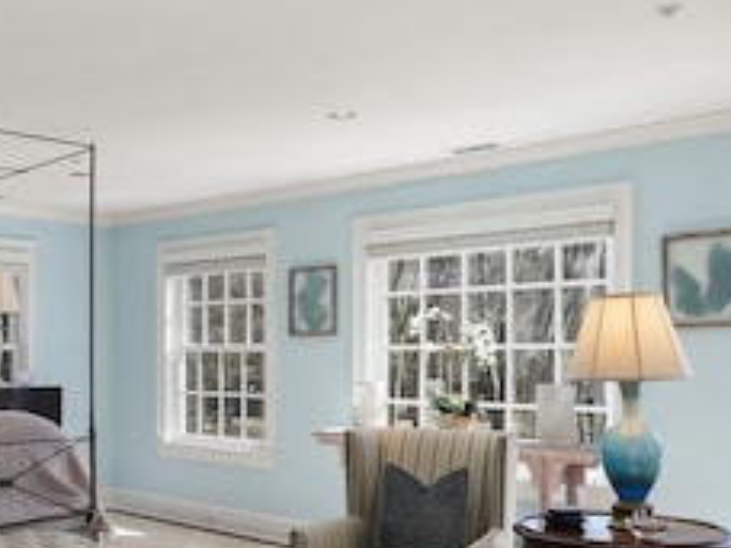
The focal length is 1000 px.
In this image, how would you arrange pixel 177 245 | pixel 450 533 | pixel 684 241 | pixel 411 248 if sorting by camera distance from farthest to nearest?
pixel 177 245, pixel 411 248, pixel 684 241, pixel 450 533

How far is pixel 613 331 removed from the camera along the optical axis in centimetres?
372

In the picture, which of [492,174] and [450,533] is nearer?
[450,533]

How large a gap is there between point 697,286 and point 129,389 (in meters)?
4.21

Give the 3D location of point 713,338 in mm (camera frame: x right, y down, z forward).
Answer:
(1562, 317, 5072)

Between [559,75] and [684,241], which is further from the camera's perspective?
[684,241]

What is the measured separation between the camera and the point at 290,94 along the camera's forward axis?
14.2 feet

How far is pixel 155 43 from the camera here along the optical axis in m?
3.53

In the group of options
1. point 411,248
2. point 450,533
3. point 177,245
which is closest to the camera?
point 450,533

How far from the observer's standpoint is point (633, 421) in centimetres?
376

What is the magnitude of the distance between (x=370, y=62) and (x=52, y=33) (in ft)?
4.00

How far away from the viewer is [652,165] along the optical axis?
5.29 metres

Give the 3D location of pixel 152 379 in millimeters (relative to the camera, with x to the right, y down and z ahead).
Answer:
(-1627, 803, 7374)

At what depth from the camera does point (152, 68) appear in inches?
151

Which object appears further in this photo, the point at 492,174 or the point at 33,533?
the point at 492,174

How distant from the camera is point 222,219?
7008 millimetres

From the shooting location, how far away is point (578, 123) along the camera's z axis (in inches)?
203

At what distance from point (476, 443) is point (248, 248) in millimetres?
3173

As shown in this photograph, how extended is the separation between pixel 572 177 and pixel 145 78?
2.49m

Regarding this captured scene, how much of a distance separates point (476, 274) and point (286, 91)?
2.07 meters

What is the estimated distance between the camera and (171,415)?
7.34 m

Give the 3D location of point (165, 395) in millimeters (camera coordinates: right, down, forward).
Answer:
(-1516, 917, 7317)

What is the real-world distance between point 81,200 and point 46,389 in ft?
4.48
